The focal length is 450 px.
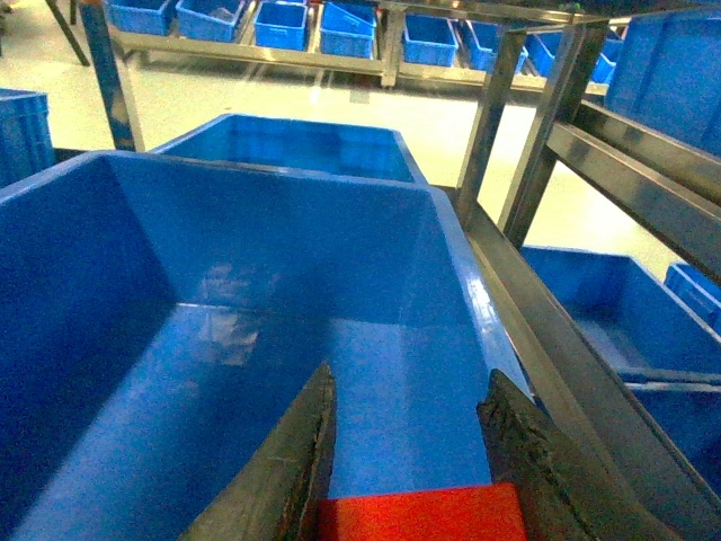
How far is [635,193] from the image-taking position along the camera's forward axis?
0.548m

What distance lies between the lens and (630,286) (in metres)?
1.156

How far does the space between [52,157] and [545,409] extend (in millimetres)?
928

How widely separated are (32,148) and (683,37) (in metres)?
1.079

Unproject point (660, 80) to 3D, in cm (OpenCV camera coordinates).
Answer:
(46.9, -32.7, 72.7)

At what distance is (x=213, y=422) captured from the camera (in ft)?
1.271

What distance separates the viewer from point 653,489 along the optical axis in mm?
354

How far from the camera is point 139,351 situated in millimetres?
450

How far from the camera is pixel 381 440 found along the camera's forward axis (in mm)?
389

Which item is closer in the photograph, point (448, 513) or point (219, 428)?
point (448, 513)

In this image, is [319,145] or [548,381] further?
[319,145]

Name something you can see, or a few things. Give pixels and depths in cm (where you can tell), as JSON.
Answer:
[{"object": "large deep blue crate", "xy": [68, 293]}, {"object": "steel rail", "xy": [541, 327], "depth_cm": 57.0}, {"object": "magnetic block", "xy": [423, 513], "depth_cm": 6.8}]

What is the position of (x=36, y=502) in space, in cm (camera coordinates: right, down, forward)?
(-22.8, 15.0, 30.9)

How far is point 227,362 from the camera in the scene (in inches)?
17.73

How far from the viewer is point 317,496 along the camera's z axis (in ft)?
0.263

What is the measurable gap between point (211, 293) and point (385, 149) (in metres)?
0.485

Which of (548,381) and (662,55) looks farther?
(662,55)

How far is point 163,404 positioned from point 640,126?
68.2cm
